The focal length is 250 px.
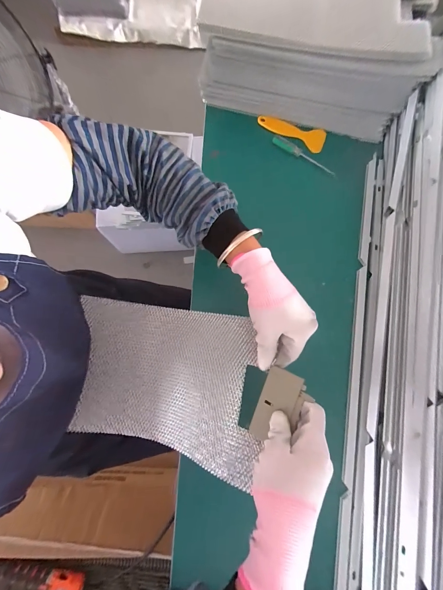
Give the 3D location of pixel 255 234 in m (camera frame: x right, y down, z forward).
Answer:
(0.040, -0.070, 0.292)

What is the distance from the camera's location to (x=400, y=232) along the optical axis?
0.39 meters

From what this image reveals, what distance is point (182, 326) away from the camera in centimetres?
39.5

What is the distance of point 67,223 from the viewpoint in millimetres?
1292

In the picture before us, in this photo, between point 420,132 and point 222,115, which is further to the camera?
point 222,115

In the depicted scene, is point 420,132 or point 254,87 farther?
point 254,87

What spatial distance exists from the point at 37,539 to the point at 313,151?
3.089 feet

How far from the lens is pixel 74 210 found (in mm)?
269

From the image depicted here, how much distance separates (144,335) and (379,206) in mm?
455

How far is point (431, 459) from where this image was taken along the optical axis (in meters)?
0.30

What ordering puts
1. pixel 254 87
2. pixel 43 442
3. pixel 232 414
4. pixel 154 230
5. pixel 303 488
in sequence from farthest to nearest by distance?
pixel 154 230 > pixel 254 87 > pixel 232 414 > pixel 43 442 > pixel 303 488

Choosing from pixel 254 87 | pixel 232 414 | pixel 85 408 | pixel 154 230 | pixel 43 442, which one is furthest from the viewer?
pixel 154 230

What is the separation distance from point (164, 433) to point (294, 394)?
210mm

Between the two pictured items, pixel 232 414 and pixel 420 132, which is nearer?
pixel 232 414

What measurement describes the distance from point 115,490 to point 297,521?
58.8 centimetres

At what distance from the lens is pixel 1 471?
20.8cm

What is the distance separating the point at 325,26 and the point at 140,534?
1.23 metres

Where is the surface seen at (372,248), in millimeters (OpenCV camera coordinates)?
(253, -78, 420)

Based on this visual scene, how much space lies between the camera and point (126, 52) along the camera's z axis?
174.3cm

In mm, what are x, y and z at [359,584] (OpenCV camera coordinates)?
(181, 382, 330)

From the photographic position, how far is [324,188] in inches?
18.23

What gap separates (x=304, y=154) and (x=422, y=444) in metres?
0.48

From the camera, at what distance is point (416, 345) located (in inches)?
13.85
